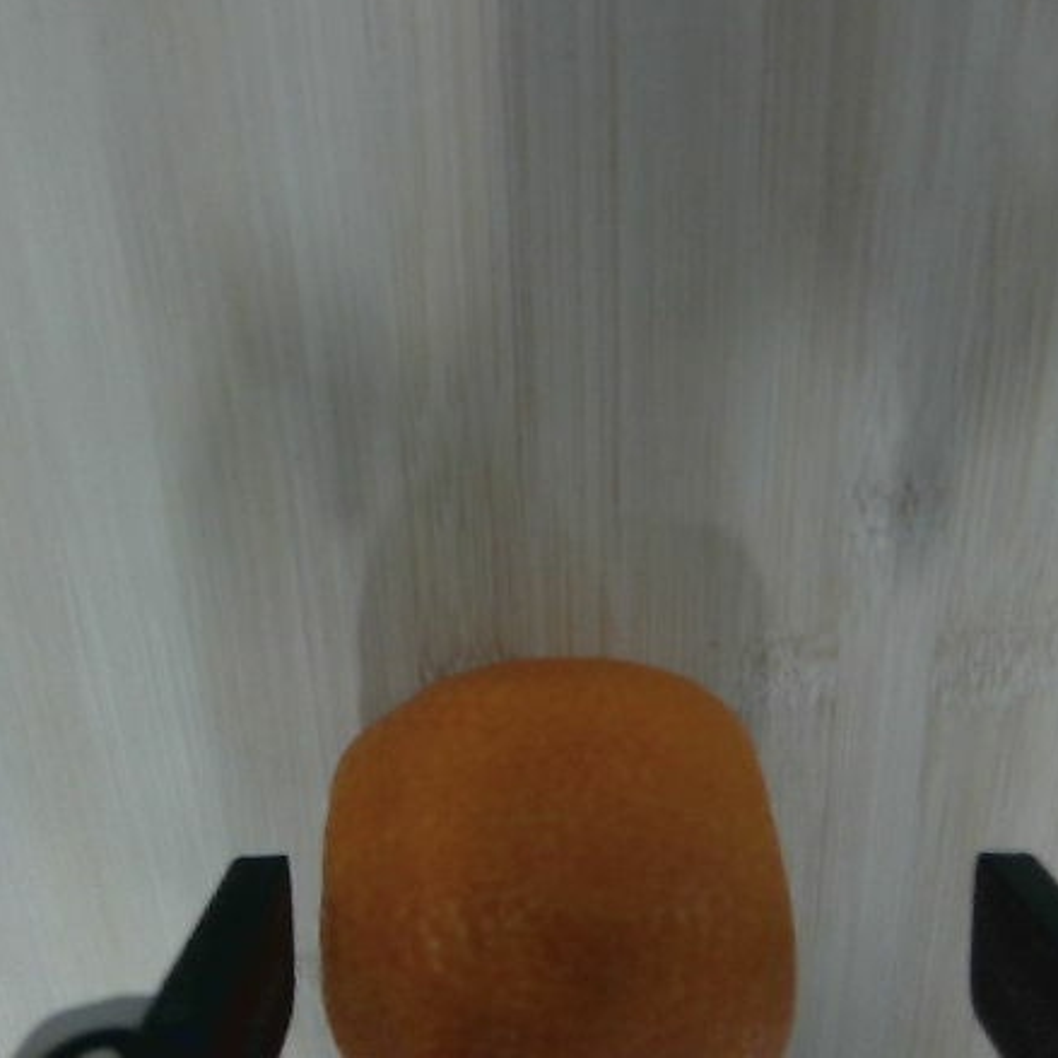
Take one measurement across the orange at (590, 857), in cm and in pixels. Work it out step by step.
Actual size ≈ 6.2 cm
Opposite edges: (326, 857), (779, 857)
Size in the image = 779 - 326 = 453 px
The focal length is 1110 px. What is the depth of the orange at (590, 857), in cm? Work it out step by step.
Depth = focal length · actual size / size in the image = 1110 · 6.2 / 453 = 15.2 cm
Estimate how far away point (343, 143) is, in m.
0.15
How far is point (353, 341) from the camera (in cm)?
16.7
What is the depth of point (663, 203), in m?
0.16
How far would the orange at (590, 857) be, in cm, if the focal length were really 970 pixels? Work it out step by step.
Depth = focal length · actual size / size in the image = 970 · 6.2 / 453 = 13.3 cm
